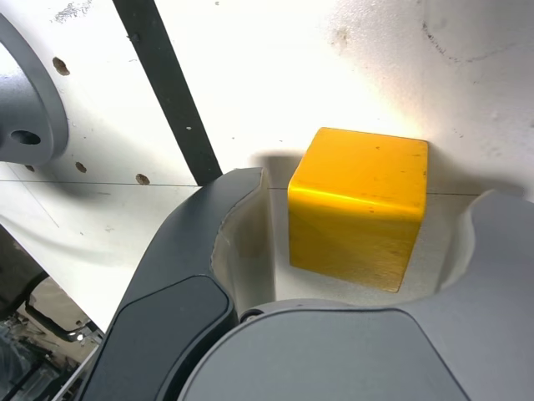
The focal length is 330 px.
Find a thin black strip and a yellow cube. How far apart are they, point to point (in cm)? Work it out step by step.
Thin black strip: pixel (139, 16), depth ≈ 12.9 cm
Yellow cube: pixel (356, 191), depth ≈ 9.8 cm
Offset in the image plane ≈ 10.5 cm
Depth offset = 12.9 - 9.8 = 3.1 cm
Straight-line distance = sqrt(offset in the image plane^2 + depth offset^2) = sqrt(10.5^2 + 3.1^2) = 10.9 cm
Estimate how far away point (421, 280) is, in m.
0.161
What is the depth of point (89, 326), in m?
1.030
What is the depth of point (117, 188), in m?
0.211
